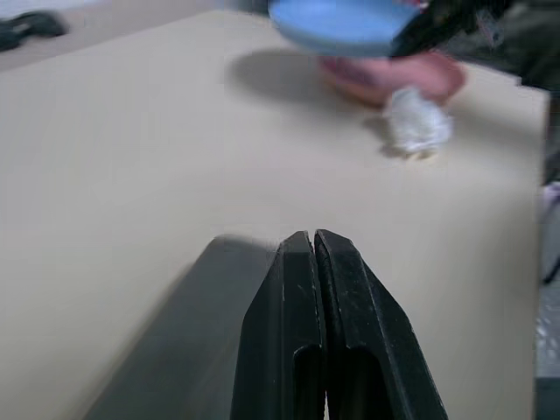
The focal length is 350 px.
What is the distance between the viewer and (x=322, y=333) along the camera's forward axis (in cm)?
6.1

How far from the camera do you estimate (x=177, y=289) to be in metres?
0.196

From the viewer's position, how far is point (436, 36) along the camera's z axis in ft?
1.013

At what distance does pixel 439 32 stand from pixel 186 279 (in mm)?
301

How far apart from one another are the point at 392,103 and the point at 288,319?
0.315m

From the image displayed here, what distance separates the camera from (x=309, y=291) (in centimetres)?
6.7

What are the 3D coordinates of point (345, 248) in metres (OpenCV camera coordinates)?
(0.015, 0.008, 0.078)

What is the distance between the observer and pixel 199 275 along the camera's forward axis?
203 mm

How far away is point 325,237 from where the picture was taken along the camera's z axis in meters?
0.082

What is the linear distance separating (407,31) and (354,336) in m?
0.338

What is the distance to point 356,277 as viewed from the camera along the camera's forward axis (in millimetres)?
69

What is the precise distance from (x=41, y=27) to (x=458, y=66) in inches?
23.68

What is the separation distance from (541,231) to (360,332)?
27.6 cm

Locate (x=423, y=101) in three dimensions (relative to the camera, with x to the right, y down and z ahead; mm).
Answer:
(137, -105, 328)

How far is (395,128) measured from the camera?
1.084 ft

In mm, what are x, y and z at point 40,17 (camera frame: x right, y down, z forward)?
(-358, -291, 509)

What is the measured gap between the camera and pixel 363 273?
7.1 centimetres
